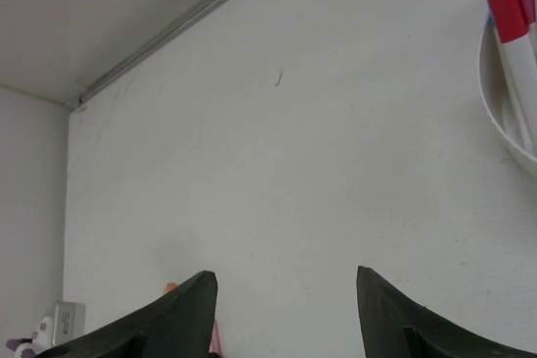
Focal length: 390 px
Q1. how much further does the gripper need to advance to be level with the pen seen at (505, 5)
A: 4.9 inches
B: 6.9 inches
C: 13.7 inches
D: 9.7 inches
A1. A: 4.9 inches

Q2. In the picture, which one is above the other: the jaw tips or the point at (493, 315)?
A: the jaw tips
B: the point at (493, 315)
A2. A: the jaw tips

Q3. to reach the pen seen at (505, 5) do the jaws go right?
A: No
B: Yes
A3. B: Yes

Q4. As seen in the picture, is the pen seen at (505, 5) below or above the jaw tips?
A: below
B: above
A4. B: above

